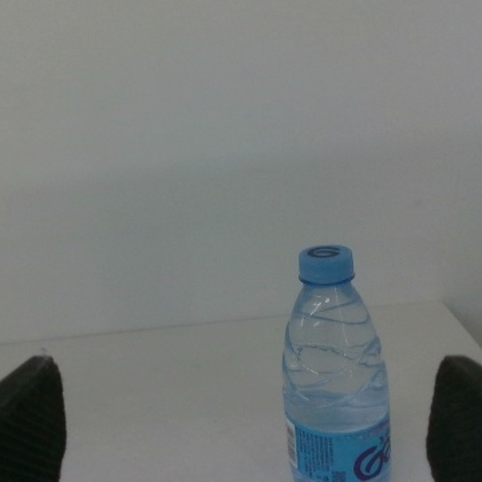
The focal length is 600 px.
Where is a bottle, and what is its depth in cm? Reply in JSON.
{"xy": [332, 366], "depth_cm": 35.1}
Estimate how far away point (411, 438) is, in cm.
45.0
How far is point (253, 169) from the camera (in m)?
0.615
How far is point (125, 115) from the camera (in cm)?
59.8
